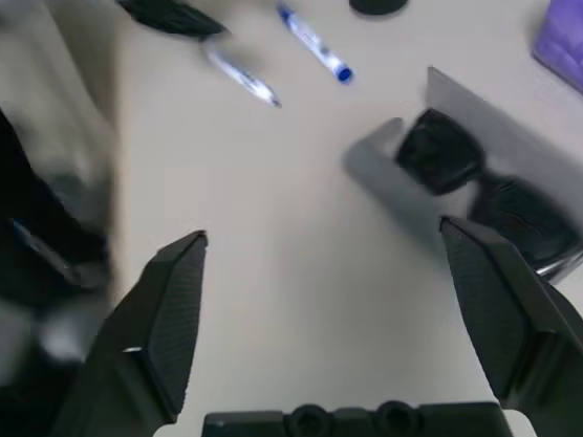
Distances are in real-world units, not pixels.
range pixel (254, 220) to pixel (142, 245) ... 91 millimeters
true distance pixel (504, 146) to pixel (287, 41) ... 243 millimeters
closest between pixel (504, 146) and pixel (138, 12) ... Pixel (504, 146)
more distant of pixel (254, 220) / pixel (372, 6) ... Pixel (372, 6)
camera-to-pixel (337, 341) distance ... 259 millimeters
